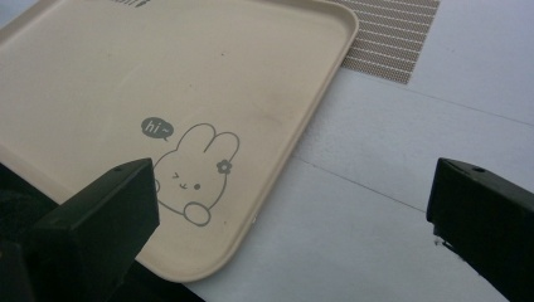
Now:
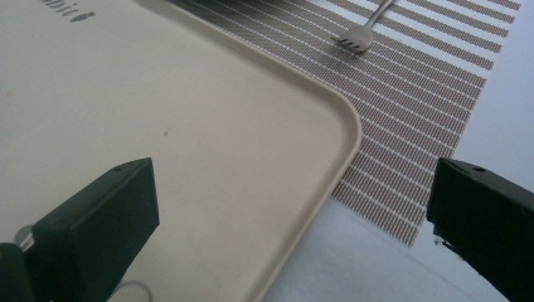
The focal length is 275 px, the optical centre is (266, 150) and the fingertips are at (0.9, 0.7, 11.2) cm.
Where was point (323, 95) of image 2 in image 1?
[326, 9]
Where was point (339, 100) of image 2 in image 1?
[338, 7]
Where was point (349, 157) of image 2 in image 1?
[349, 43]
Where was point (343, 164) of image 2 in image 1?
[345, 47]
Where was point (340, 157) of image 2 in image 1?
[344, 44]
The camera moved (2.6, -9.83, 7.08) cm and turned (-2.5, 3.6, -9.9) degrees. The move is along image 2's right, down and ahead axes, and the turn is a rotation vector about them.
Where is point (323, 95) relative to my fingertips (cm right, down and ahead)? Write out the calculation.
In image 1: (326, 9)
Lens distortion: small
With the camera's turn undone = (326, 9) rotated by (2.5, -3.6, 9.9) degrees = (334, 7)
Shift in y = 7 - 95 = -88 px
Pixels from centre = 7 - 150 = -143 px
Depth = (focal length · move down - pixels from centre · move ahead) / shift = (275 · (-9.83) - (-143) · 7.08) / (-88) = (-2703.25 - (-1012.44)) / (-88) = -1690.81 / (-88) = 19.2 cm
Right of the camera = (x - centre x) · depth / focal length = (323 - 266) · 19.2 / 275 = 4.0 cm
Down from the camera = (y - centre y) · depth / focal length = (95 - 150) · 19.2 / 275 = -3.8 cm
Offset = (right, down, depth) - fingertips = (4.0, -3.8, 19.2) - (0.9, 0.7, 11.2) = (3.1, -4.5, 8.0) cm
Is that point where the fingertips would close? no
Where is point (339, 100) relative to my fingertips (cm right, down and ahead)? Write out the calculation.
In image 1: (338, 7)
Lens distortion: small
With the camera's turn undone = (338, 7) rotated by (2.5, -3.6, 9.9) degrees = (346, 7)
Shift in y = 7 - 100 = -93 px
Pixels from centre = 7 - 150 = -143 px
Depth = (focal length · move down - pixels from centre · move ahead) / shift = (275 · (-9.83) - (-143) · 7.08) / (-93) = (-2703.25 - (-1012.44)) / (-93) = -1690.81 / (-93) = 18.2 cm
Right of the camera = (x - centre x) · depth / focal length = (339 - 266) · 18.2 / 275 = 4.8 cm
Down from the camera = (y - centre y) · depth / focal length = (100 - 150) · 18.2 / 275 = -3.3 cm
Offset = (right, down, depth) - fingertips = (4.8, -3.3, 18.2) - (0.9, 0.7, 11.2) = (3.9, -4.0, 7.0) cm
Is that point where the fingertips would close? no
